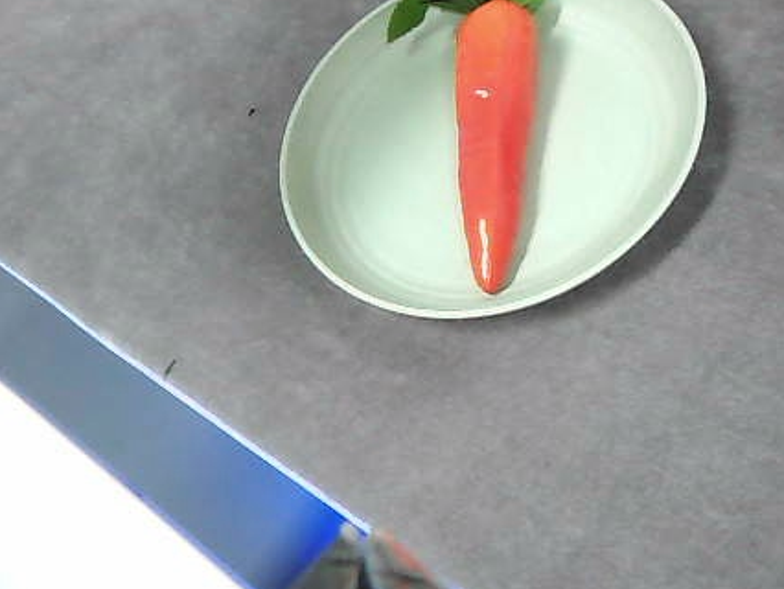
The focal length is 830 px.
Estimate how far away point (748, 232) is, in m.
0.353
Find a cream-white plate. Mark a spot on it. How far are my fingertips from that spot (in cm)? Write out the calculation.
Where the fingertips would meet: pixel (363, 553), depth ≈ 13.4 cm
Cream-white plate: pixel (368, 155), depth ≈ 43.2 cm
Ahead = object depth - fingertip depth = 43.2 - 13.4 = 29.8 cm
Right of the fingertips ≈ 0.2 cm
Down from the fingertips ≈ -15.0 cm
Straight-line distance = sqrt(ahead^2 + right^2 + down^2) = sqrt(29.8^2 + 0.2^2 + (-15.0)^2) = 33.4 cm
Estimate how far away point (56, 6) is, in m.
0.558
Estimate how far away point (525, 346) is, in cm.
36.7
